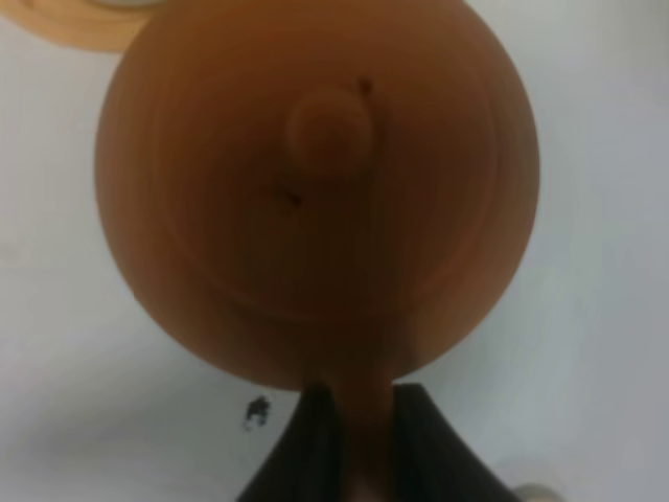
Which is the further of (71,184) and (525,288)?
(525,288)

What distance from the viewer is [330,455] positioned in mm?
97

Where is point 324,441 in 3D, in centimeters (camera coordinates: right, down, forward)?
(-0.2, 2.8, 9.5)

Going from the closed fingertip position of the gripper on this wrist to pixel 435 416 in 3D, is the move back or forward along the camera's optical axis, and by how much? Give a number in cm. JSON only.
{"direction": "back", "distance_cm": 2.1}

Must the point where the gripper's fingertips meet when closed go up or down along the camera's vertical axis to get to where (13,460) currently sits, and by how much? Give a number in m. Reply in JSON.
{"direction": "down", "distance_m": 0.025}

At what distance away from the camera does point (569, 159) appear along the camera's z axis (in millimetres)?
277

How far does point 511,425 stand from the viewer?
27.8 centimetres

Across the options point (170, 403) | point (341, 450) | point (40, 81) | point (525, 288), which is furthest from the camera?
point (525, 288)

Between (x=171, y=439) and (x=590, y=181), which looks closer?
(x=171, y=439)

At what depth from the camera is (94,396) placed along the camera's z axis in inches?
7.10

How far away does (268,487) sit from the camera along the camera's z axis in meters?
0.083

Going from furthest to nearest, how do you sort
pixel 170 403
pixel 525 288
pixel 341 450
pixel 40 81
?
1. pixel 525 288
2. pixel 170 403
3. pixel 40 81
4. pixel 341 450

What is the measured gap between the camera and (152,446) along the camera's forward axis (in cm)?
19.5

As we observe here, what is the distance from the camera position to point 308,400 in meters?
0.109

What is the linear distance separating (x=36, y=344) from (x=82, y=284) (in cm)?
1.9

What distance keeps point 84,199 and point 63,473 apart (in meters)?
0.077

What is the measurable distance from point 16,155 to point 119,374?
2.59 inches

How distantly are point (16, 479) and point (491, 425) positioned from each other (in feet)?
0.593

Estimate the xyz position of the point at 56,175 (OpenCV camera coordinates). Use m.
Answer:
(-0.072, -0.020, 0.167)

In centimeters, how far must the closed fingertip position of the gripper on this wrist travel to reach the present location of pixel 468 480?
4.0

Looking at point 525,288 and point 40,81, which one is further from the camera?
point 525,288

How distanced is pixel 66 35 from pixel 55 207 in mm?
43

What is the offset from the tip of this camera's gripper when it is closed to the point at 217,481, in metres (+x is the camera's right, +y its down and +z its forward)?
(-0.041, 0.045, 0.090)

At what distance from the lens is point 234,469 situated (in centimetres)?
21.3

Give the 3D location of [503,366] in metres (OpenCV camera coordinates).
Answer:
(0.070, 0.048, 0.268)

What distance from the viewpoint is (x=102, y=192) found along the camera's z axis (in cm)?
17.3
